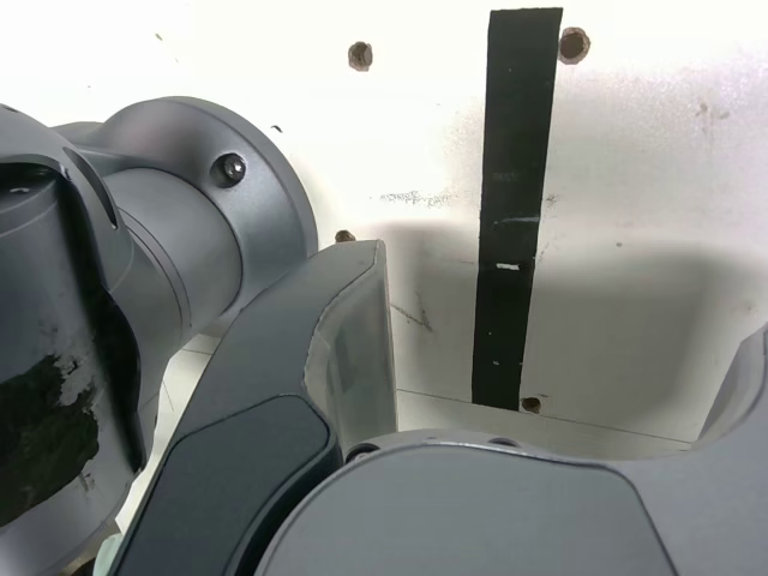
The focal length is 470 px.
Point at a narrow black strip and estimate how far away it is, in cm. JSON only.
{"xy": [521, 35], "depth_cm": 13.4}
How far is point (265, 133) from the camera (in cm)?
17.3
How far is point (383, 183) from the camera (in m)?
0.17
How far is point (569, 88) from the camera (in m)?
0.14
